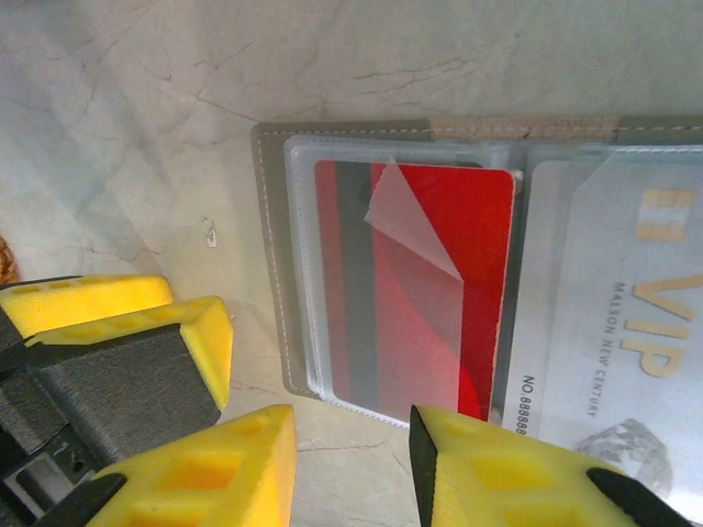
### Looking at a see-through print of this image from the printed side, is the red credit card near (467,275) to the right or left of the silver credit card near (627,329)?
left

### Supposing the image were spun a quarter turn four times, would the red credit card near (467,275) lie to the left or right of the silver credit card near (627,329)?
left

